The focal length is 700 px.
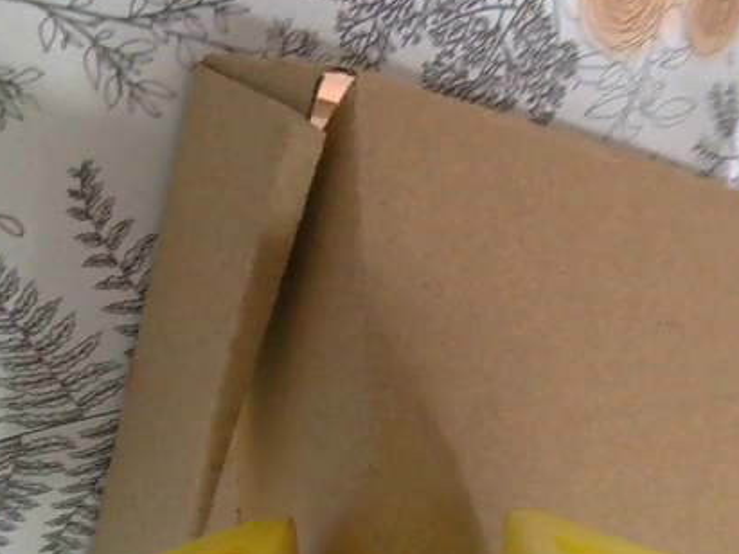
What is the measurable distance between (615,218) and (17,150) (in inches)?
4.12

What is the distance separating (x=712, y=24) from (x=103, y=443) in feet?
0.641

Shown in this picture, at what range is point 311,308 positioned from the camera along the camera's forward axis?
0.099 m

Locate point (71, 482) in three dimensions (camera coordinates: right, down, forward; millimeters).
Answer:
(-61, 42, 142)

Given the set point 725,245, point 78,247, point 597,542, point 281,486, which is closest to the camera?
point 597,542

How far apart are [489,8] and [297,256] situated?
0.273ft

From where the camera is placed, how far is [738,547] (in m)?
0.145

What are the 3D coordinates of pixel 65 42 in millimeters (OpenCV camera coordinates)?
(-47, -36, 110)

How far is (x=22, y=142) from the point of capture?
4.42 inches

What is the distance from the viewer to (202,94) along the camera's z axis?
117 millimetres

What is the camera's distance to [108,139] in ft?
0.392

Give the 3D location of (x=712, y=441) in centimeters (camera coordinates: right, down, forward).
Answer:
(7.3, 3.5, 14.6)

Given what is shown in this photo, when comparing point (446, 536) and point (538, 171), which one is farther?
point (538, 171)

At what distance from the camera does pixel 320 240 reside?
0.099 meters

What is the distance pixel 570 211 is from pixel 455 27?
52mm

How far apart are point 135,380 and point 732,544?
0.419 feet

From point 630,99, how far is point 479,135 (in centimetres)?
10.2

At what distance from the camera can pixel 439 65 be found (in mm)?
152

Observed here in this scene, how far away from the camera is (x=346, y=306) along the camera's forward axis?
9.4 centimetres

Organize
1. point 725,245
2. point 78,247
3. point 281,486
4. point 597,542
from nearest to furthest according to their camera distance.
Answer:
point 597,542, point 281,486, point 78,247, point 725,245

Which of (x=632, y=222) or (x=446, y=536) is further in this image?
(x=632, y=222)

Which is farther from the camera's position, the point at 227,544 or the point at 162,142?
the point at 162,142

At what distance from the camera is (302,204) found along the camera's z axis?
9.3cm
